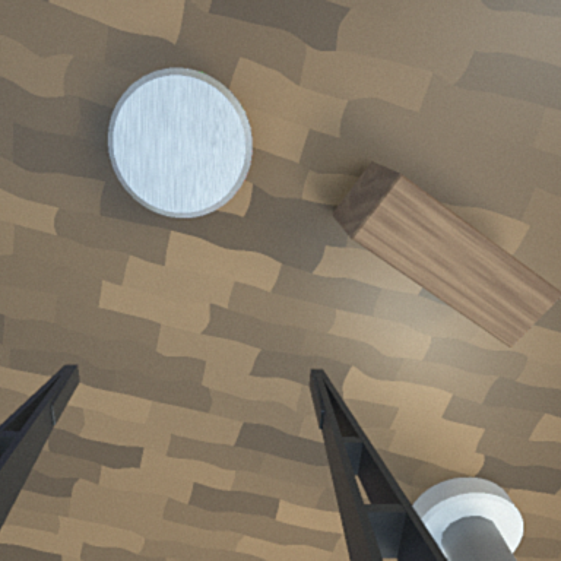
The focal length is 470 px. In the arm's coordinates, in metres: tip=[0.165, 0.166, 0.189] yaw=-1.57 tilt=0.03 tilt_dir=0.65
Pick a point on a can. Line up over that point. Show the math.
Can: pixel (180, 142)
Spot straight below the gripper: (228, 206)
Error right in the image ≈ -0.027 m
Error up in the image ≈ 0.043 m
Image right, in the arm's axes = (cos(yaw), sin(yaw)) = (cos(-1.57), sin(-1.57)) = (0.001, -1.000)
Image up, in the arm's axes = (-sin(yaw), cos(yaw)) = (1.000, 0.001)
Move = error right × image right + error up × image up = -0.027 × (0.001, -1.000) + 0.043 × (1.000, 0.001) = (0.043, 0.027) m
Goal = tip + move = (0.165, 0.166) + (0.043, 0.027) = (0.208, 0.193) m
Length of the move = √(0.043² + 0.027²) = 0.051 m
Lined up before moving (within 0.02 m)? 0.051 ≥ 0.02, so no
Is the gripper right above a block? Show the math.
Block: pixel (444, 253)
Spot straight below the gripper: (228, 206)
Error right in the image ≈ 0.124 m
Error up in the image ≈ -0.011 m
Image right, in the arm's axes = (cos(yaw), sin(yaw)) = (cos(-1.57), sin(-1.57)) = (0.001, -1.000)
Image up, in the arm's axes = (-sin(yaw), cos(yaw)) = (1.000, 0.001)
Move = error right × image right + error up × image up = 0.124 × (0.001, -1.000) + (-0.011) × (1.000, 0.001) = (-0.011, -0.124) m
Goal = tip + move = (0.165, 0.166) + (-0.011, -0.124) = (0.154, 0.042) m
Length of the move = √((-0.011)² + (-0.124)²) = 0.124 m
Lined up (within 0.02 m)? 0.124 ≥ 0.02, so no
